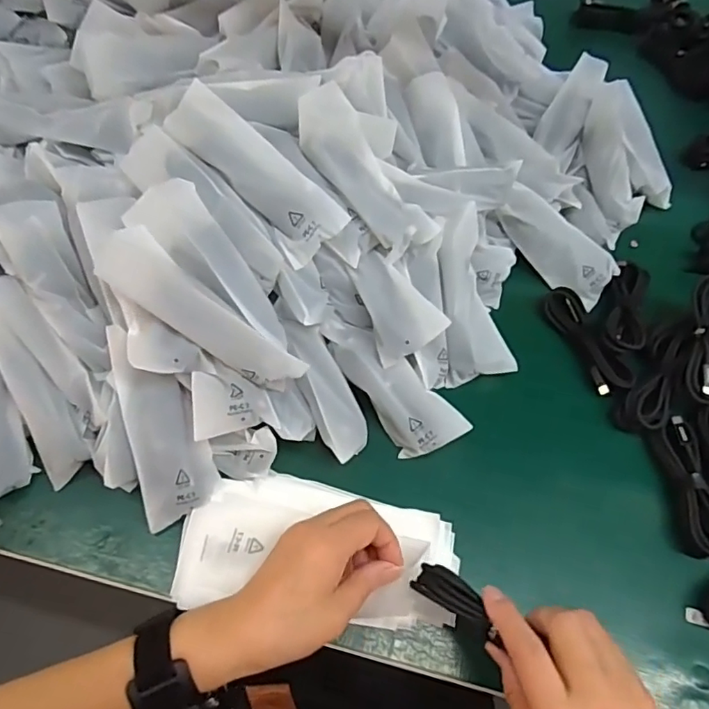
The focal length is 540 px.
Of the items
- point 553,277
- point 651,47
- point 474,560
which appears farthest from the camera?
point 651,47

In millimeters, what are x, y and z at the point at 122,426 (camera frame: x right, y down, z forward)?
(-175, 55, 404)

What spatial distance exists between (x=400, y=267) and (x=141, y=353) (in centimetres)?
21.4

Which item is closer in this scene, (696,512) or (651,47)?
(696,512)

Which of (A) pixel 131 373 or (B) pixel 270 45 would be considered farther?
(B) pixel 270 45

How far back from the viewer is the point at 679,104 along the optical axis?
2.218 ft

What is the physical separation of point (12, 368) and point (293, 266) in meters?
0.23

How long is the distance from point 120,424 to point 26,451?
8.1 cm

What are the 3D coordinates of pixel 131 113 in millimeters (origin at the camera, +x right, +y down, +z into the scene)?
(-181, -195, 449)

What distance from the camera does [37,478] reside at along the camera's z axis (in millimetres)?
418

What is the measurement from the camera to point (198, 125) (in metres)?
0.43

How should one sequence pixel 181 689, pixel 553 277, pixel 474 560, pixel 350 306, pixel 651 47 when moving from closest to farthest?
1. pixel 181 689
2. pixel 474 560
3. pixel 350 306
4. pixel 553 277
5. pixel 651 47

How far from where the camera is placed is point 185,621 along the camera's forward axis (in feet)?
1.06

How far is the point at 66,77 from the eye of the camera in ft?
1.59

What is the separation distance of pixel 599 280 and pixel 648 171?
5.64 inches

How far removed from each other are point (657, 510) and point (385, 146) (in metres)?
0.37

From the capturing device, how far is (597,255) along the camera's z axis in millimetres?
527

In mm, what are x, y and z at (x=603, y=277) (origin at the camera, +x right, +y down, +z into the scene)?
(239, -73, 525)

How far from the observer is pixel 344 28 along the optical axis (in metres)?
0.53

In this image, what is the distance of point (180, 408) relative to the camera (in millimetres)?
415

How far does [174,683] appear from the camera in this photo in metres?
0.30

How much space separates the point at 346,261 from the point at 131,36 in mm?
271

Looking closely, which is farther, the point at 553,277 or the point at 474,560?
the point at 553,277
